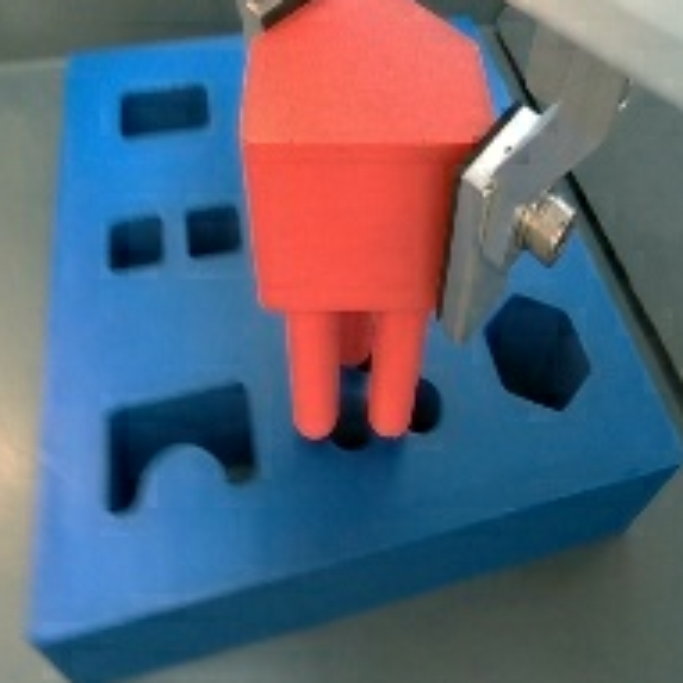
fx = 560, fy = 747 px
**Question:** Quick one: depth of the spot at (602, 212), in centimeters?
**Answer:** The depth of the spot at (602, 212) is 32.7 centimeters.

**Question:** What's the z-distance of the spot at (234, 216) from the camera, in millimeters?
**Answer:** The spot at (234, 216) lies at roughly 255 millimeters from the camera.

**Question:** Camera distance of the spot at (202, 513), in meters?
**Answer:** Along the camera's viewing axis, the spot at (202, 513) is 0.187 meters out.

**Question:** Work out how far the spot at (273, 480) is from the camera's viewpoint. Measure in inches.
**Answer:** The spot at (273, 480) sits 7.6 inches from the camera.

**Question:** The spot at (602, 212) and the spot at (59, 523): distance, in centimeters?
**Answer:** The straight-line distance between the spot at (602, 212) and the spot at (59, 523) is 30.4 centimeters.

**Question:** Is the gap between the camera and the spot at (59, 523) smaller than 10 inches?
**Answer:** Yes

